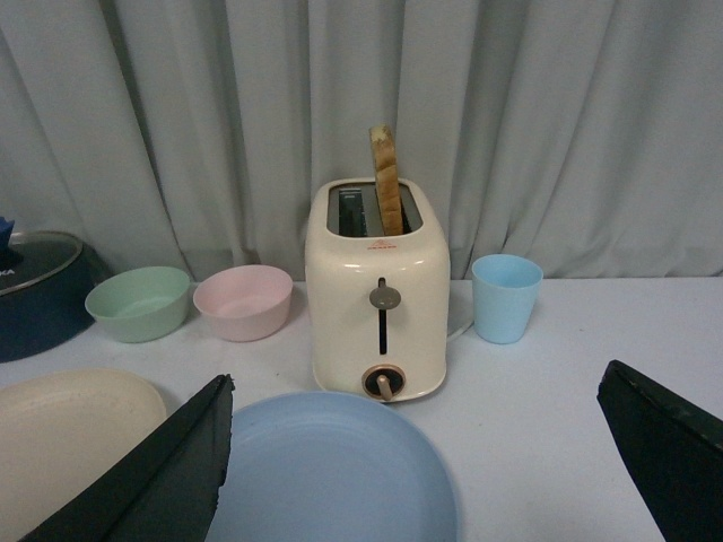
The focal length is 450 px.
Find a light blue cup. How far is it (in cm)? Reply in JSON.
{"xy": [508, 311], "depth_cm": 48.1}
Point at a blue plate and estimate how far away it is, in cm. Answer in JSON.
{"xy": [328, 465], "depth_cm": 37.5}
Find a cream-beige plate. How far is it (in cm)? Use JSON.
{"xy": [69, 422], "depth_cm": 41.9}
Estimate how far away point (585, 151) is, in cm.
51.7
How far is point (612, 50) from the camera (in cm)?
45.6
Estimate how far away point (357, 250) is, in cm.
37.3
